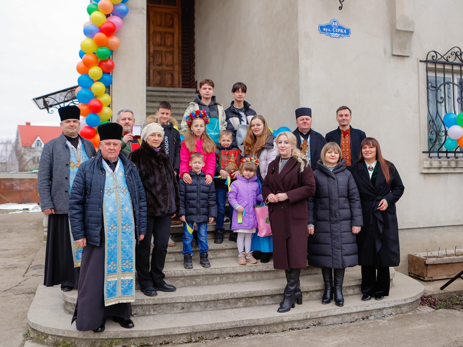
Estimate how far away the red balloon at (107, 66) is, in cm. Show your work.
Endpoints: (98, 65), (114, 65)
True span ≈ 24.9 cm
Apparent span = 114 - 98 = 16 px
Focal length ≈ 380 px
Depth = focal length · true span / apparent span = 380 · 24.9 / 16 = 591.4 cm
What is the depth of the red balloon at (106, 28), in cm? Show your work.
Endpoints: (102, 24), (114, 32)
True span ≈ 22.4 cm
Apparent span = √((114 - 102)² + (32 - 24)²) = 14 px
Depth = focal length · true span / apparent span = 380 · 22.4 / 14 = 608.0 cm
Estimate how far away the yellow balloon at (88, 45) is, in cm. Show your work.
Endpoints: (80, 46), (97, 46)
True span ≈ 25.6 cm
Apparent span = 97 - 80 = 17 px
Depth = focal length · true span / apparent span = 380 · 25.6 / 17 = 572.2 cm
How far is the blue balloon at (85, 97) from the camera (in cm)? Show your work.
Endpoints: (76, 96), (94, 96)
True span ≈ 27.2 cm
Apparent span = 94 - 76 = 18 px
Depth = focal length · true span / apparent span = 380 · 27.2 / 18 = 574.2 cm
